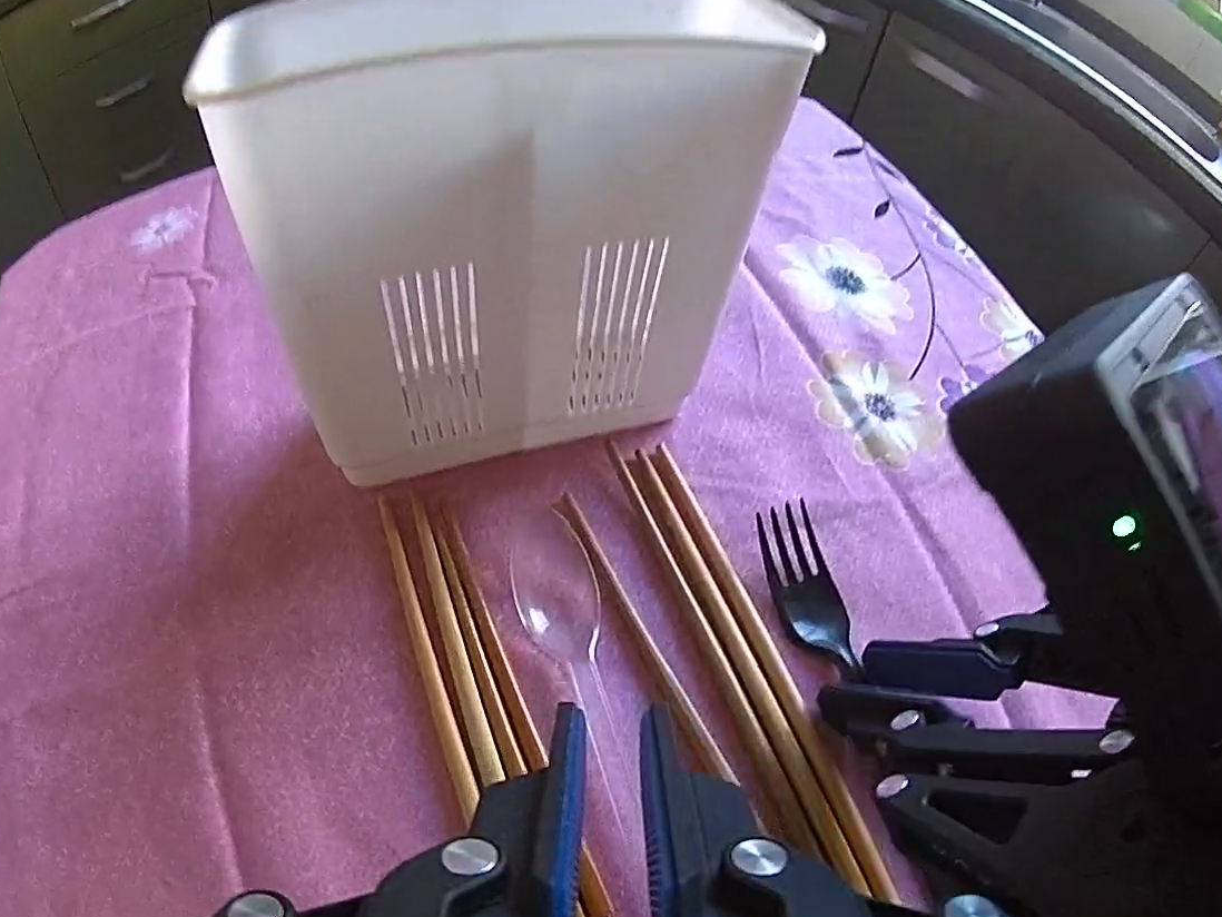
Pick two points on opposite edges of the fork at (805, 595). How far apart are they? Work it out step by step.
True size: about 5.7 cm
Opposite edges: (772, 509), (830, 659)
Apparent size = sqrt((830 - 772)^2 + (659 - 509)^2) = 161 px
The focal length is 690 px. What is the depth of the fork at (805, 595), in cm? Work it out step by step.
Distance = focal length * true size / apparent size = 690 * 5.7 / 161 = 24.4 cm
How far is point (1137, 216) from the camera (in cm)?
44.7
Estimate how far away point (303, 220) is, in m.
0.13
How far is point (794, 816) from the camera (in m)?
0.20
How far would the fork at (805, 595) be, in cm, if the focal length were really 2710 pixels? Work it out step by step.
Distance = focal length * true size / apparent size = 2710 * 5.7 / 161 = 95.9 cm
